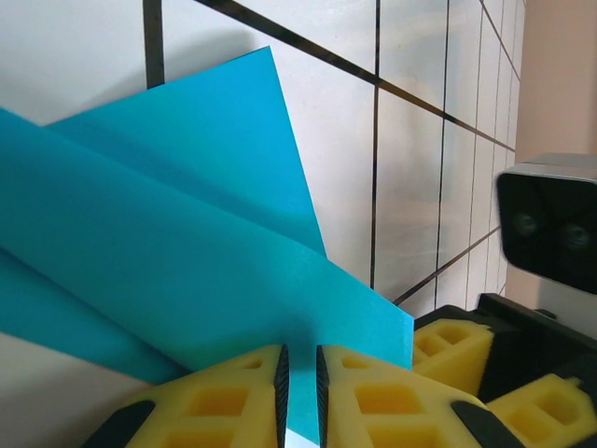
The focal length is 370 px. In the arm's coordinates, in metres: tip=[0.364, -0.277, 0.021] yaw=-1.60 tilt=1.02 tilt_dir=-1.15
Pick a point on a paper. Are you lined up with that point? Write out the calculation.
Paper: pixel (187, 233)
Going straight down, the gripper lands at: (290, 356)
Offset right in the picture ≈ -0.026 m
Offset up in the picture ≈ 0.034 m
Picture right, in the arm's axes = (cos(yaw), sin(yaw)) = (cos(-1.60), sin(-1.60)) = (-0.029, -1.000)
Picture up, in the arm's axes = (-sin(yaw), cos(yaw)) = (1.000, -0.029)
Move = offset right · picture right + offset up · picture up = -0.026 · (-0.029, -1.000) + 0.034 · (1.000, -0.029) = (0.035, 0.025) m
New position = tip + move = (0.364, -0.277) + (0.035, 0.025) = (0.399, -0.252) m
Length of the move = √(0.035² + 0.025²) = 0.043 m
Lined up (within 0.02 m)? 0.043 ≥ 0.02, so no
